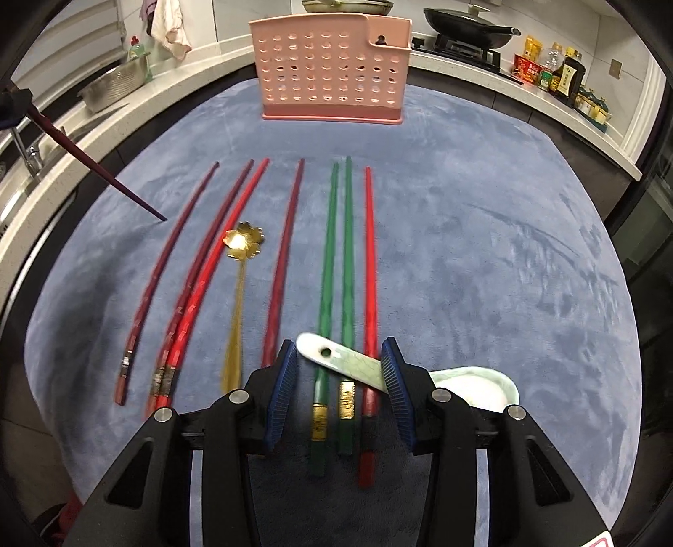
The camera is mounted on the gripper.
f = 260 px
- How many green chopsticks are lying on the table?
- There are two green chopsticks on the table.
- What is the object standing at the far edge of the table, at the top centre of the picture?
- It is a pink plastic basket with perforated sides.
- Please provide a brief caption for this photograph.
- Chopsticks and spoons on a kitchen table
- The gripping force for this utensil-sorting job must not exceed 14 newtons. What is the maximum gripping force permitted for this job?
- 14 newtons
- Is the gold spoon at 244,244 less than 100 millimeters out from the lens? Reply YES or NO.
- NO
